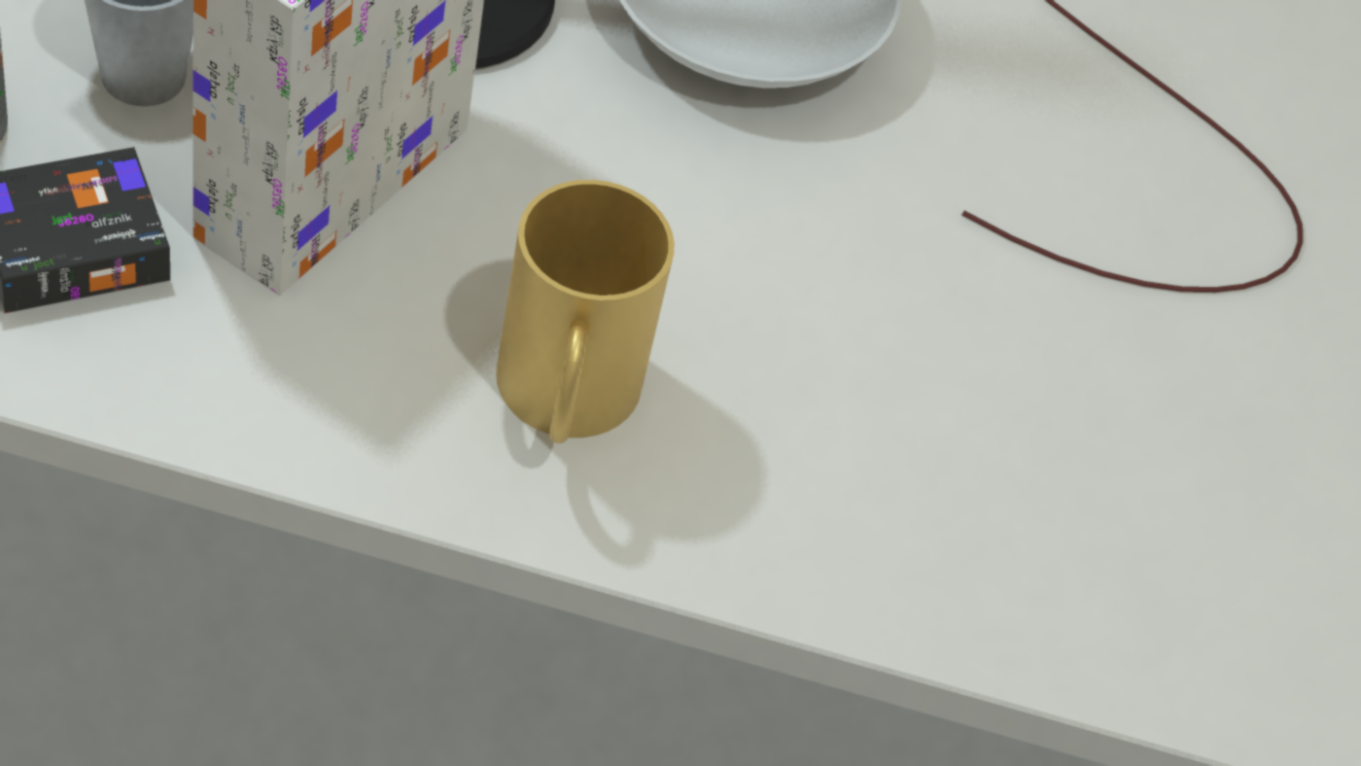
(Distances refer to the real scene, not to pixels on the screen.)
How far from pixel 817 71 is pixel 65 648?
929 millimetres

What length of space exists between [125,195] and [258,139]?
110mm

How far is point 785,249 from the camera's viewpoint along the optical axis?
1.41m

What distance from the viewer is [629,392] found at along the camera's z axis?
1300 millimetres

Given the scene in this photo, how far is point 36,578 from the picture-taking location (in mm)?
2112

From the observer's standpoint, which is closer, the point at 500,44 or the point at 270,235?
the point at 270,235

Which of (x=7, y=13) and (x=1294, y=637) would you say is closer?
(x=1294, y=637)

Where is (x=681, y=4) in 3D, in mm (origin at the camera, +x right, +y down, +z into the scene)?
(1, -227, 1511)

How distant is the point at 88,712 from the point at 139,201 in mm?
831

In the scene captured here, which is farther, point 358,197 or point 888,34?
point 888,34

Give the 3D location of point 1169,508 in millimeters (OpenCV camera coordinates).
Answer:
(261, 67, 1342)

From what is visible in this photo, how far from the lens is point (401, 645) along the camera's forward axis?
2.13m

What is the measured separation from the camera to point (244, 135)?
4.133 feet

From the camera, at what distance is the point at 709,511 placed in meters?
1.29

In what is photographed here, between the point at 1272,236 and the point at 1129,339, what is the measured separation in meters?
0.13

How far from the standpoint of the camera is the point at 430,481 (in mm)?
1279

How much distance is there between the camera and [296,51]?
3.923 ft

